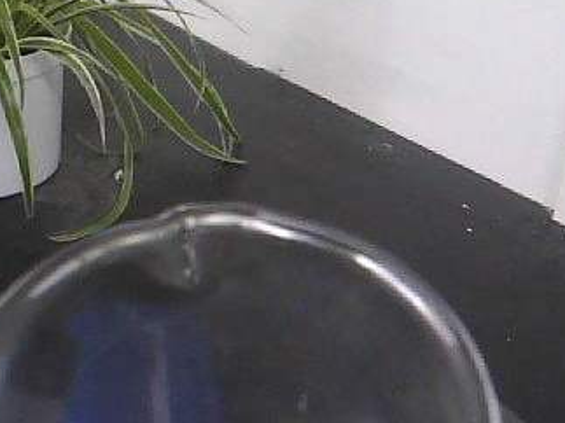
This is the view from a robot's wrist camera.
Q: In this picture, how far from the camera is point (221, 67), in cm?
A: Around 106.9 centimeters.
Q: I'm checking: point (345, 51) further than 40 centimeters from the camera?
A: Yes.
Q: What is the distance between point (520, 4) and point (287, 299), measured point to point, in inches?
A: Around 27.1 inches.
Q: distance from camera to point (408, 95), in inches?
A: Around 34.6 inches.
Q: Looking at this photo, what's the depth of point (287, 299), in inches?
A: Around 4.7 inches.
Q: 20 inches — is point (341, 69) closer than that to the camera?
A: No.
